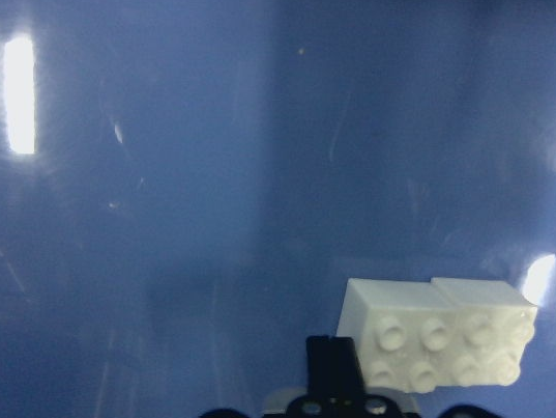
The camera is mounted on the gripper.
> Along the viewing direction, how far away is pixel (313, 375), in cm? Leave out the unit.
13.2
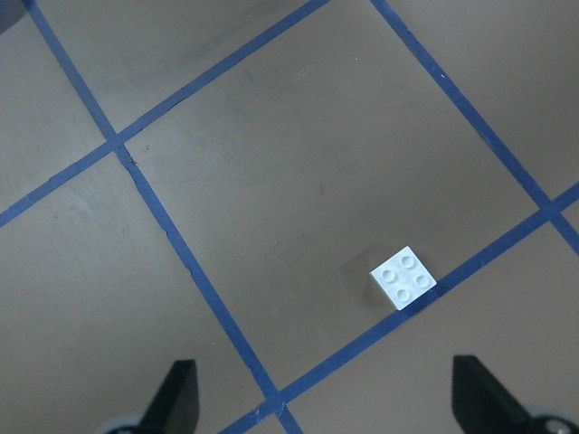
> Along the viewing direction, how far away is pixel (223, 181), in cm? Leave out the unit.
32.9
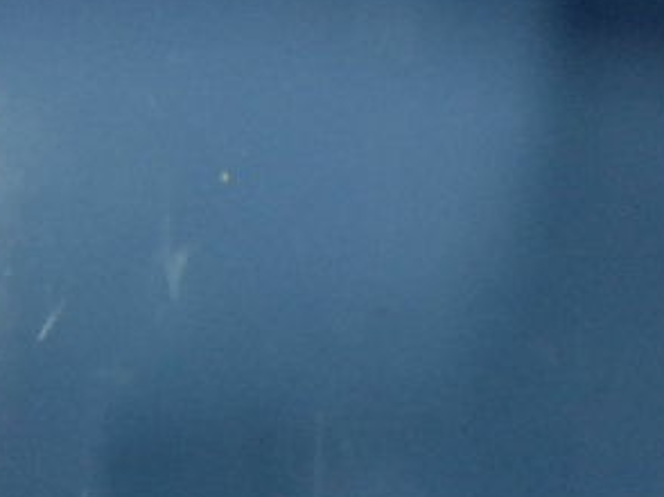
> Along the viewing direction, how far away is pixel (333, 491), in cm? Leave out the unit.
18.5
